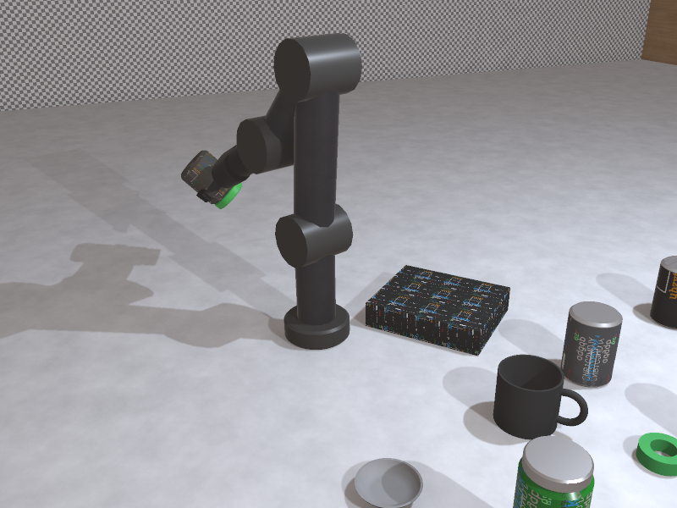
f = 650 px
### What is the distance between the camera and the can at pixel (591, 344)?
roughly 36.7in

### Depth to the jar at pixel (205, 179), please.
roughly 47.9in

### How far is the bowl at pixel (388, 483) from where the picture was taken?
roughly 31.1in

